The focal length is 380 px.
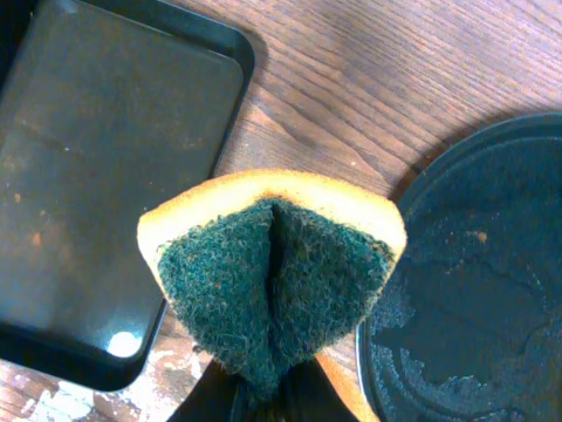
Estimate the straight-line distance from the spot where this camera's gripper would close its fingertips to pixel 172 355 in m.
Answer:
0.231

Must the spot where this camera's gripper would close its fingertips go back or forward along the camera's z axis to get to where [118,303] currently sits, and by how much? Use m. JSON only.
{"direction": "forward", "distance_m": 0.194}

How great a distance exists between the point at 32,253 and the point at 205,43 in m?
0.212

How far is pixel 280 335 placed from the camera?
0.074m

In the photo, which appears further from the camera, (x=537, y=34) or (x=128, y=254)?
(x=537, y=34)

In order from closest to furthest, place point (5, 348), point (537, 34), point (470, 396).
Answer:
point (5, 348)
point (470, 396)
point (537, 34)

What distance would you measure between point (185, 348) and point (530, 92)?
1.210 ft

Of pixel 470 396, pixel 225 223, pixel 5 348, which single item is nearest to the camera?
pixel 225 223

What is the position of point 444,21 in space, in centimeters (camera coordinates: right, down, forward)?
(14.2, -16.5, 33.4)

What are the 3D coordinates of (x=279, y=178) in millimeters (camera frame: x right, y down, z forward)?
(0, -6, 69)

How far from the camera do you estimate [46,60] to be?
28.8 centimetres

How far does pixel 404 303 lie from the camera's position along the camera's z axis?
31.5 cm

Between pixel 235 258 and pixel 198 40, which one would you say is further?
pixel 198 40

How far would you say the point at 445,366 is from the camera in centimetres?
31.7

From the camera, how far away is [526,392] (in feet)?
1.062

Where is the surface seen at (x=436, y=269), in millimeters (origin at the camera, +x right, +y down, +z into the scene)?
(128, 48, 319)

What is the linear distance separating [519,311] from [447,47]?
233 mm

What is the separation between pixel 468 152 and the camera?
1.045 ft

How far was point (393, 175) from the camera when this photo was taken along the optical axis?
32.4 centimetres

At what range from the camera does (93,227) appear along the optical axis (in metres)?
0.289

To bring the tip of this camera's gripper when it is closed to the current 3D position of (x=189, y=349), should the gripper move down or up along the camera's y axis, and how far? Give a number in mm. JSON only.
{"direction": "down", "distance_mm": 76}

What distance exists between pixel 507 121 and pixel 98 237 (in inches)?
13.44

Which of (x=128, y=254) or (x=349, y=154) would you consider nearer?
(x=128, y=254)

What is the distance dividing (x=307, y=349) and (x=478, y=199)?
30.0 centimetres

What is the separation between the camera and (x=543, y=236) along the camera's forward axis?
33.1 cm

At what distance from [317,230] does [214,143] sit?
252mm

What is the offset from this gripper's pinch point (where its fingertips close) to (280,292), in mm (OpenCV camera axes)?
(5, -18, -22)
